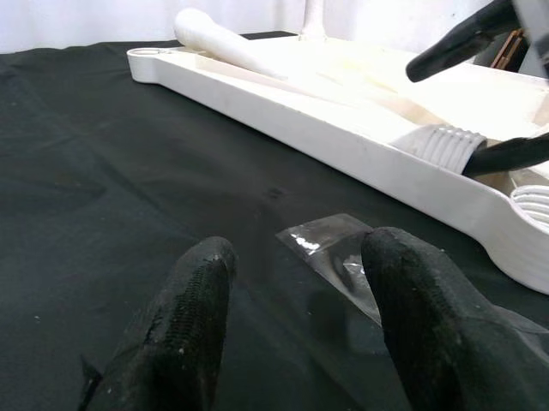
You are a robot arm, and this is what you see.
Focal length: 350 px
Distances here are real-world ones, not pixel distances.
Input: Measure the straight-line distance from point (371, 185) to point (530, 282). Reply in plain English.
Output: They're about 108 millimeters apart.
Input: depth of point (530, 282)
Reply in plain English.
Output: It's roughly 176 millimeters from the lens.
Input: Not the pixel distance, the real one: how far is point (65, 312) from point (108, 92)? Reply in plain English.
Output: ~325 millimeters
Input: What is the distance between the camera and point (75, 111)? Reply in plain English.
Output: It's roughly 344 millimeters from the lens.
Input: how far point (75, 111) from point (174, 109)
Reply in plain English.
Output: Roughly 95 millimeters.
Input: Depth check: which is nearer the camera, point (108, 92) or point (371, 185)? Reply in plain English.
Output: Point (371, 185) is nearer.
Input: Estimate depth: point (441, 204). Reply in plain English.
Output: 213 millimeters or so.
Input: Report the depth value at point (174, 109). Reply in plain English.
Output: The depth is 360 millimeters.
